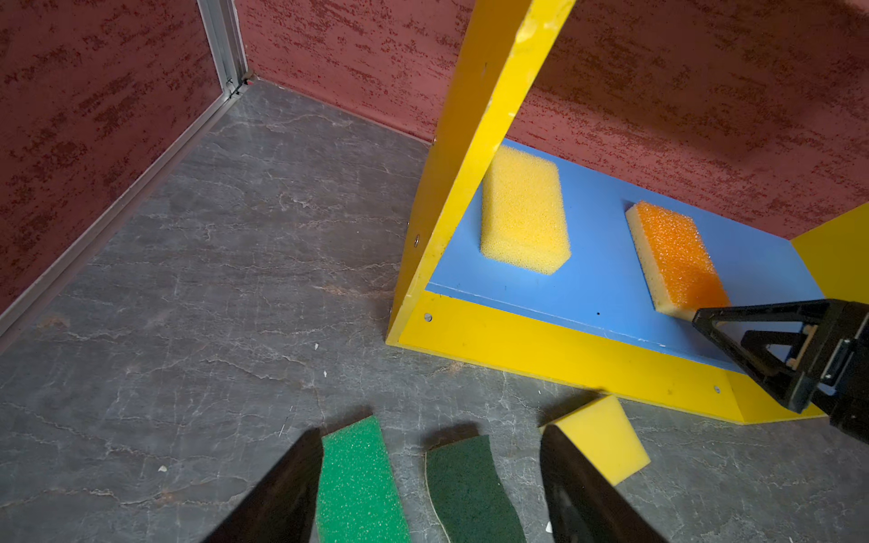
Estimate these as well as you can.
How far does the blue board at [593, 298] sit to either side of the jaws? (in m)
0.143 m right
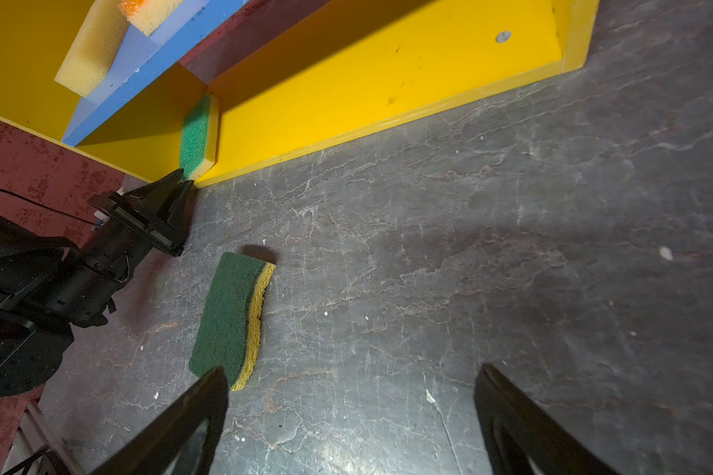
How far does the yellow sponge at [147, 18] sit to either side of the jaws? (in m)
0.152 m left
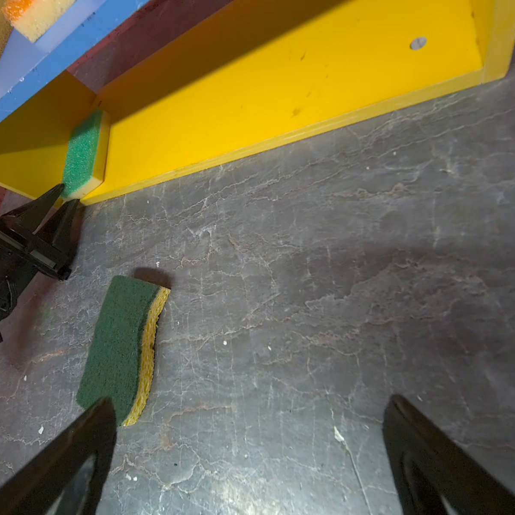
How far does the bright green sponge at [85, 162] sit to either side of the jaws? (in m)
0.211 m left
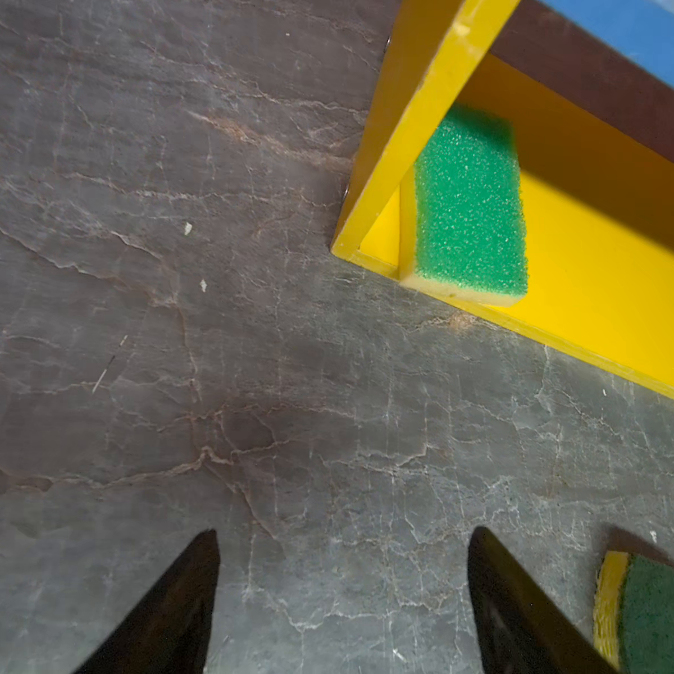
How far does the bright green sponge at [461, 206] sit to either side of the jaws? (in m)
0.064 m right
